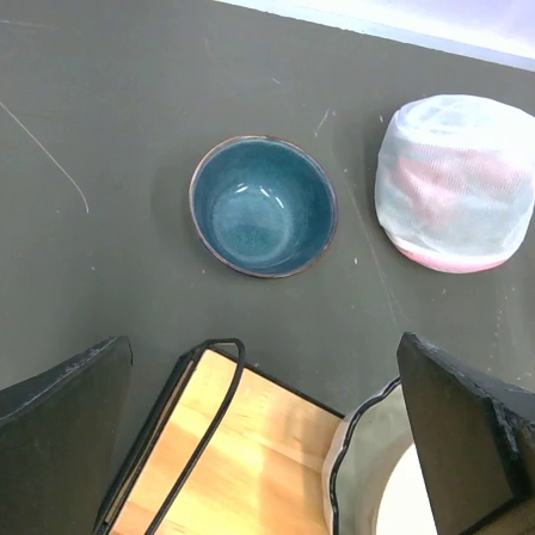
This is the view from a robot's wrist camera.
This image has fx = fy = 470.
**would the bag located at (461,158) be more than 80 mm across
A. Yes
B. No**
A

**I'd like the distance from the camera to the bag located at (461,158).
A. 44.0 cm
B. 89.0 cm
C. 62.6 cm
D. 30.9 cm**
A

